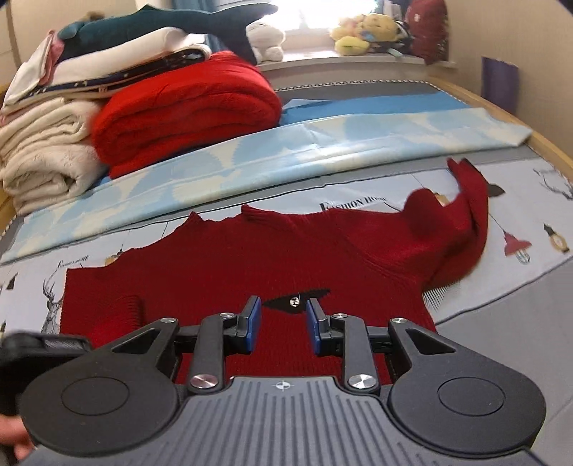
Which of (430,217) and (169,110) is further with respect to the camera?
(169,110)

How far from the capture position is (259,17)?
1.973ft

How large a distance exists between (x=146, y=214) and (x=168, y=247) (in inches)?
6.36

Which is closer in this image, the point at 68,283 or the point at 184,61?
the point at 68,283

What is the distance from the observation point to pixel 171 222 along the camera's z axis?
0.49 meters

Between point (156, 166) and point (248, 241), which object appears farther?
point (156, 166)

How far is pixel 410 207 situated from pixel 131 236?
1.653 ft

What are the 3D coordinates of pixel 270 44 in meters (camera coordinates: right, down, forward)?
(-0.060, -0.876, 0.961)

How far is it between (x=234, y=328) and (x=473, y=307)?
308mm

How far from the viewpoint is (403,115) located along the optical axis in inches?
27.45

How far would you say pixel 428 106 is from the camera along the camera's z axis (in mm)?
766

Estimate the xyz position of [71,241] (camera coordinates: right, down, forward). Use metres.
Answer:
(-0.523, 0.002, 0.506)

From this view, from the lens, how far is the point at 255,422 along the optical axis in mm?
45

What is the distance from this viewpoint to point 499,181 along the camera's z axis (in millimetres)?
432

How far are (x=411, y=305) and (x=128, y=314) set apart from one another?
35.8 centimetres

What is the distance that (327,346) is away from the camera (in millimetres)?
91

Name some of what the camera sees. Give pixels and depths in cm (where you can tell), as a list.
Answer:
- dark red knit sweater (250, 265): 36.4 cm
- printed bedsheet (519, 215)

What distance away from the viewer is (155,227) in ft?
1.60
